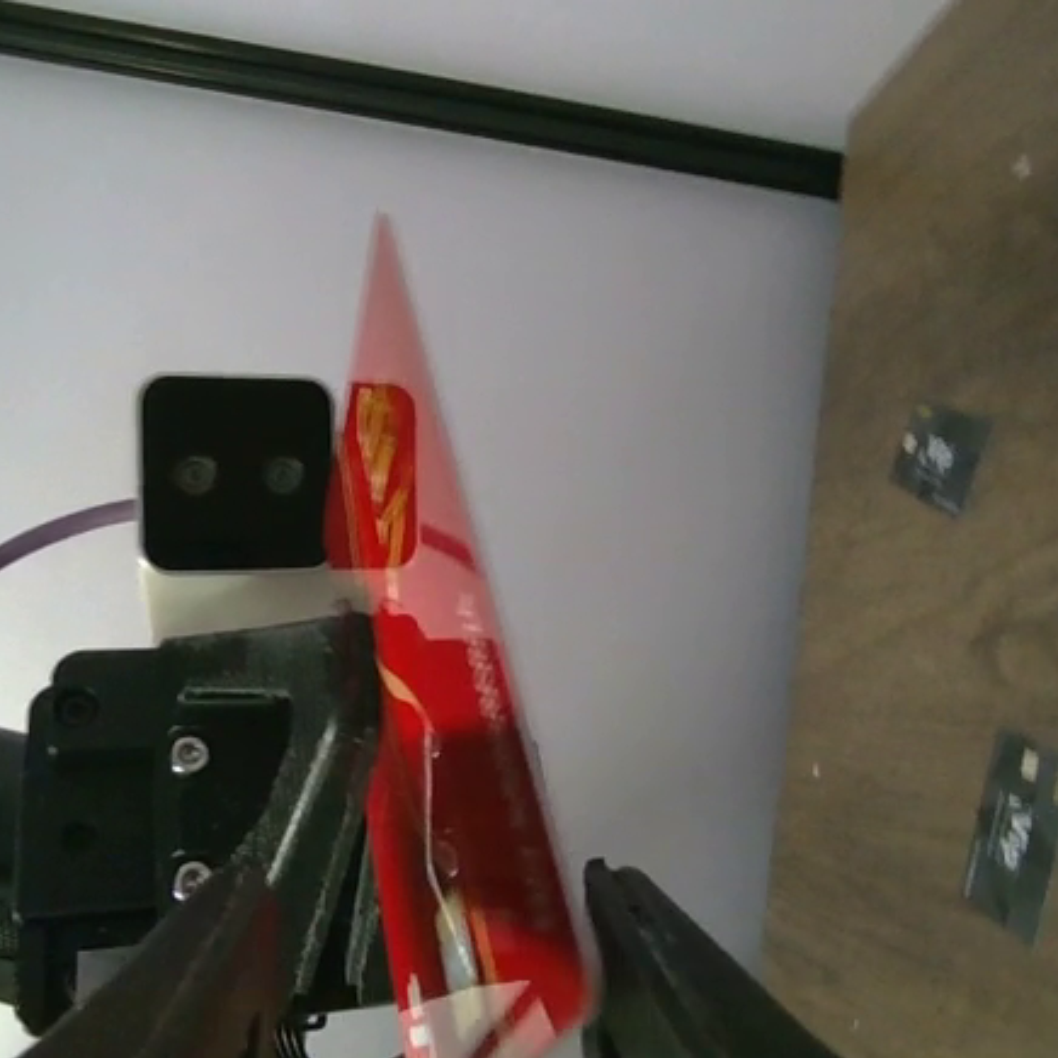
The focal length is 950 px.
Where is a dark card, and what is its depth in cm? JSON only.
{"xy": [1017, 831], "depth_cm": 42.4}
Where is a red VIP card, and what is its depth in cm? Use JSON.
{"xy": [491, 952], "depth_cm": 8.0}
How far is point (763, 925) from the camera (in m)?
0.659
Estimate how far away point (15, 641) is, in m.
0.708
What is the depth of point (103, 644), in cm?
71.0
